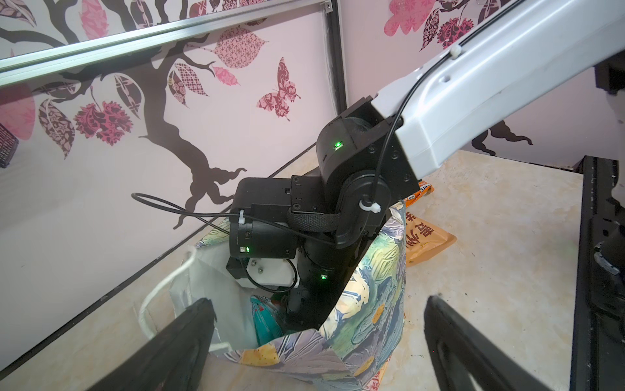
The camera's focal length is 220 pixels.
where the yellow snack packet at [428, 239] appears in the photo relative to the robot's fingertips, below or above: Above
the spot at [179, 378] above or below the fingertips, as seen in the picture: Below
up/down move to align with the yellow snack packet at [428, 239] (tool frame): Down by 0.181 metres
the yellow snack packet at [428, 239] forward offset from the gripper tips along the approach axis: 0.262 metres
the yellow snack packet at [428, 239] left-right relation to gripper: Right
